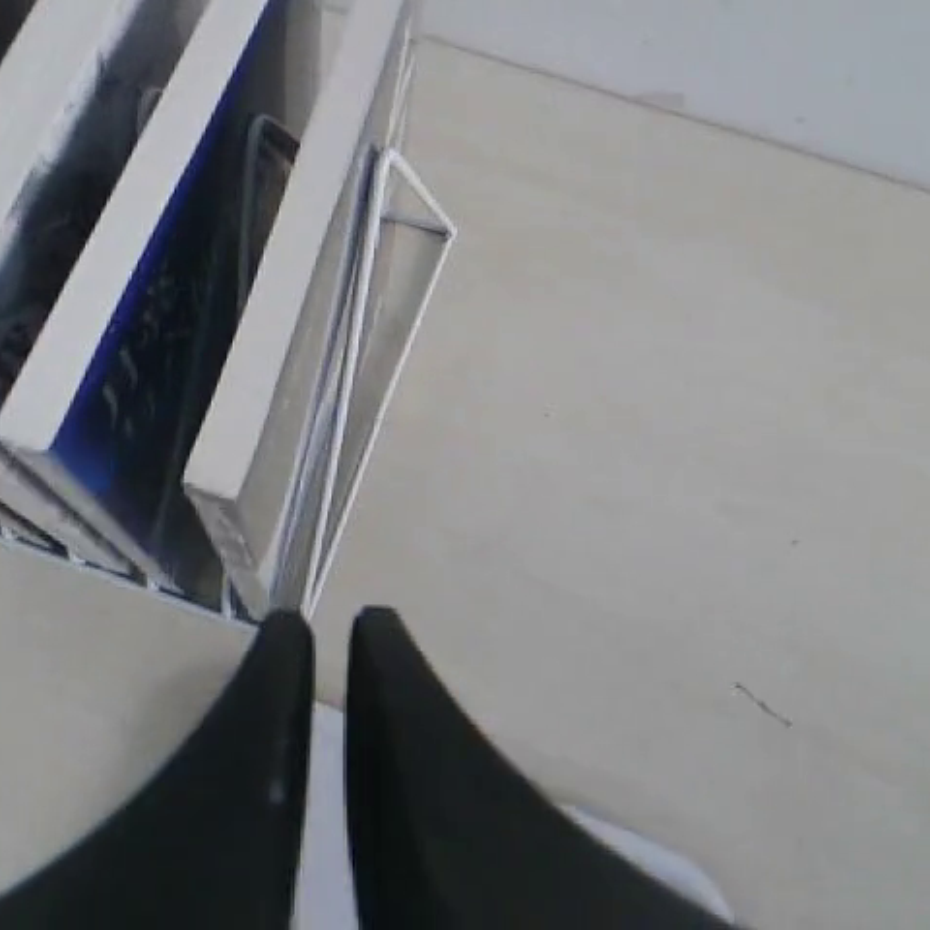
Q1. With 28 centimeters more along my pointing direction, would I still be short of the blue book @ [179, 320]? Yes or no?
A1. No.

Q2. How much should the hand move in the plane at right angles to the fingers to point right at the blue book @ [179, 320], in cm? Round it. Just the number. Count left and up as positive.
A2. 4, 2

